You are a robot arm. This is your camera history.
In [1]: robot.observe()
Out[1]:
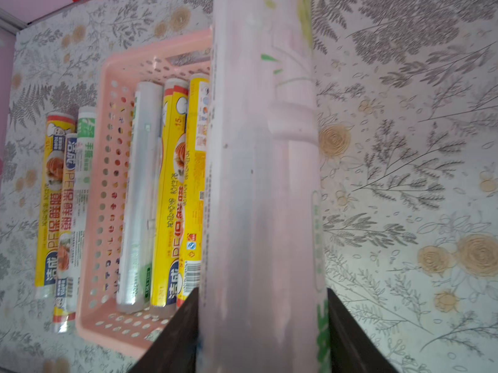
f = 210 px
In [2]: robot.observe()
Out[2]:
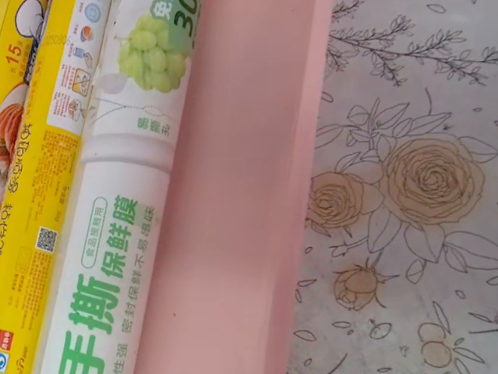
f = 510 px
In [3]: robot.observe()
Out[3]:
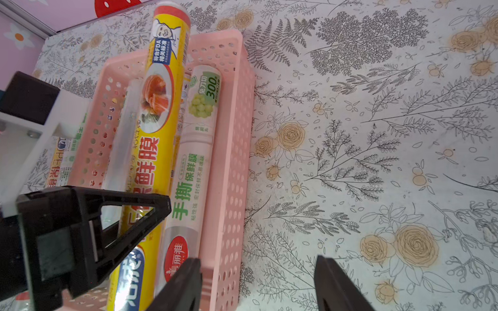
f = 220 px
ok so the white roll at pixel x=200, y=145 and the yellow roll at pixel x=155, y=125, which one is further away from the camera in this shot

white roll

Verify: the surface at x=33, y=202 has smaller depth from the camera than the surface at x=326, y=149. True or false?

true

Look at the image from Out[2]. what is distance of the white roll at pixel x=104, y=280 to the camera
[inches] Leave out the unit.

8.6

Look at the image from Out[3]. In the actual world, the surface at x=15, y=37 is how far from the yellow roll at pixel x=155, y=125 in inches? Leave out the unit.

28.9

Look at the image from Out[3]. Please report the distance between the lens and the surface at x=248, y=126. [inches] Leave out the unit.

12.2

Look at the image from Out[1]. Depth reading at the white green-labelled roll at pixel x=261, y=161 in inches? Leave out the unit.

2.9

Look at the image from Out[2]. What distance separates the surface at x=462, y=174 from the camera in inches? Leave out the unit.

11.0

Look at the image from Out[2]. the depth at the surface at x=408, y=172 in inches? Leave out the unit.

11.0

